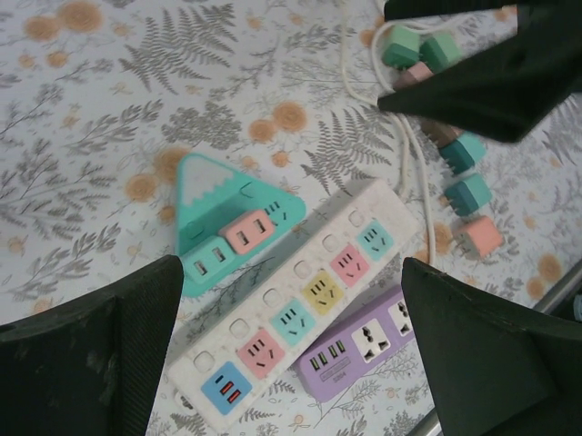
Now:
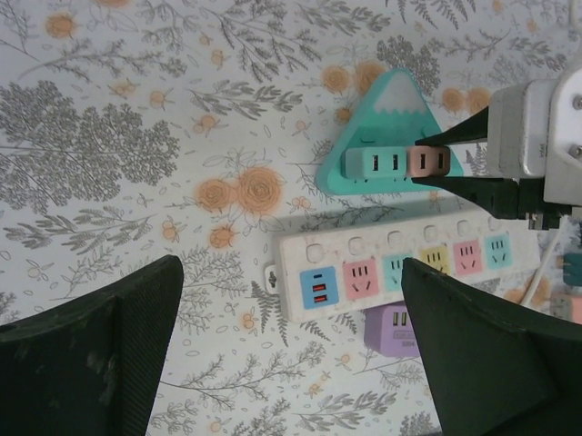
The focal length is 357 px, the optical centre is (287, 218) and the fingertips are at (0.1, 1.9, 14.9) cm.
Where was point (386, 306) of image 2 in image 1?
[299, 359]
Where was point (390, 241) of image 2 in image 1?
[268, 302]
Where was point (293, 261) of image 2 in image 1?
[188, 382]
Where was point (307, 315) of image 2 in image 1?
[230, 419]
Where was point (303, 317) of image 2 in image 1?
[227, 424]
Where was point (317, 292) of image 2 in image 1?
[228, 393]
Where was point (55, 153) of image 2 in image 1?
out of view
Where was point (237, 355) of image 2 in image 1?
out of view
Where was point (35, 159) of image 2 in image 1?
out of view
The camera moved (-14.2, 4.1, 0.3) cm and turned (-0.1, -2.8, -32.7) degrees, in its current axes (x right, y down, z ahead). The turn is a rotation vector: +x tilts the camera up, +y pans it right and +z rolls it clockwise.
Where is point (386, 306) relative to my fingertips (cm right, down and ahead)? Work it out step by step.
In image 1: (299, 359)
Lens distortion: small
Corrected for the turn = (299, 359) rotated by (0.1, 2.8, 32.7) degrees = (238, 347)
Parallax in x = 238 − 386 = -148 px
Pixels from centre = 238 − 287 = -49 px
Depth = (focal length × move right − pixels from centre × move ahead) / parallax = (357 × (-14.2) − (-49) × 0.3) / (-148) = (-5069.4 − (-14.7)) / (-148) = -5054.7 / (-148) = 34.2 cm
Right of the camera = (x − centre x) × depth / focal length = (386 − 287) × 34.2 / 357 = 9.5 cm
Down from the camera = (y − centre y) × depth / focal length = (306 − 218) × 34.2 / 357 = 8.4 cm
From the fingertips = (right, down, depth) − fingertips = (9.5, 8.4, 34.2) − (0.1, 1.9, 14.9) = (9.4, 6.5, 19.3) cm
Between the fingers? no
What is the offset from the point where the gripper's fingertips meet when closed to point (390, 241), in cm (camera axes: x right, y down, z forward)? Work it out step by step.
In image 1: (268, 302)
Lens distortion: small
Corrected for the turn = (268, 302) rotated by (0.1, 2.8, 32.7) degrees = (243, 282)
Parallax in x = 243 − 390 = -147 px
Pixels from centre = 243 − 287 = -44 px
Depth = (focal length × move right − pixels from centre × move ahead) / parallax = (357 × (-14.2) − (-44) × 0.3) / (-147) = (-5069.4 − (-13.2)) / (-147) = -5056.2 / (-147) = 34.4 cm
Right of the camera = (x − centre x) × depth / focal length = (390 − 287) × 34.4 / 357 = 9.9 cm
Down from the camera = (y − centre y) × depth / focal length = (241 − 218) × 34.4 / 357 = 2.2 cm
From the fingertips = (right, down, depth) − fingertips = (9.9, 2.2, 34.4) − (0.1, 1.9, 14.9) = (9.8, 0.3, 19.5) cm
Between the fingers? no
